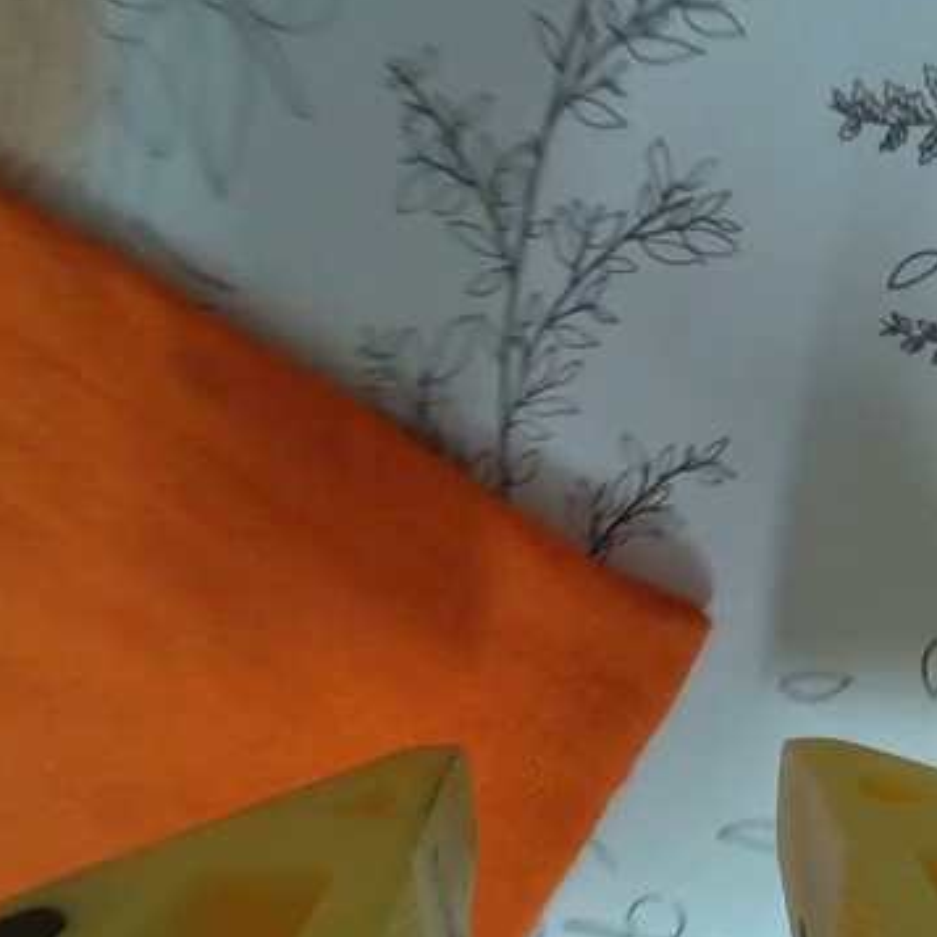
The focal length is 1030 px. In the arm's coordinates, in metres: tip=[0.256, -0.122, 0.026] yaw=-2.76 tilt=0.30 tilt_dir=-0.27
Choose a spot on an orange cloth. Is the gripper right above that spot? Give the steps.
Orange cloth: pixel (114, 581)
Going straight down, the gripper lands at: (656, 711)
Error right in the image ≈ -0.061 m
Error up in the image ≈ 0.011 m
Image right, in the arm's axes = (cos(yaw), sin(yaw)) = (cos(-2.76), sin(-2.76)) = (-0.928, -0.372)
Image up, in the arm's axes = (-sin(yaw), cos(yaw)) = (0.372, -0.928)
Move = error right × image right + error up × image up = -0.061 × (-0.928, -0.372) + 0.011 × (0.372, -0.928) = (0.061, 0.012) m
Goal = tip + move = (0.256, -0.122) + (0.061, 0.012) = (0.317, -0.110) m
Distance to move = √(0.061² + 0.012²) = 0.062 m
Lined up (within 0.02 m)? 0.062 ≥ 0.02, so no
